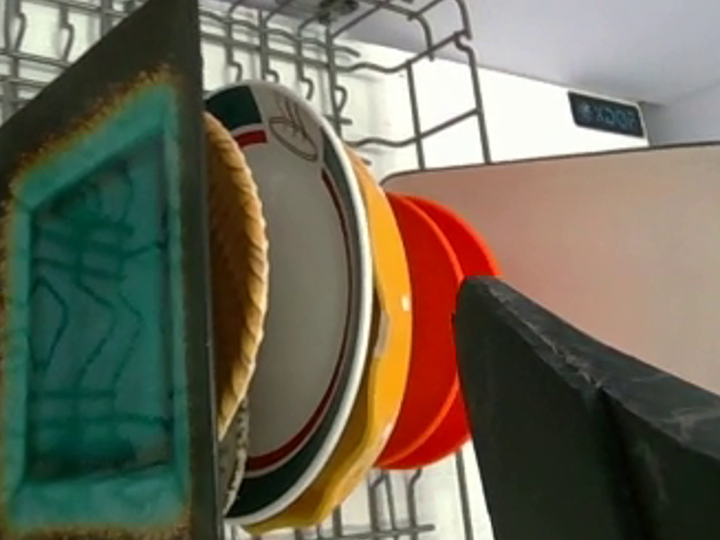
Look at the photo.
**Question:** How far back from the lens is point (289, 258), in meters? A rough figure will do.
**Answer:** It's 0.38 m away.

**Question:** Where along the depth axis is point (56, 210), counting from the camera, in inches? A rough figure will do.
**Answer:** 14 in, roughly.

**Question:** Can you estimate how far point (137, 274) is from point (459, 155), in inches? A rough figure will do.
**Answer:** Looks like 16 in.

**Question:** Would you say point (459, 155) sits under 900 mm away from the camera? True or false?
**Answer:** true

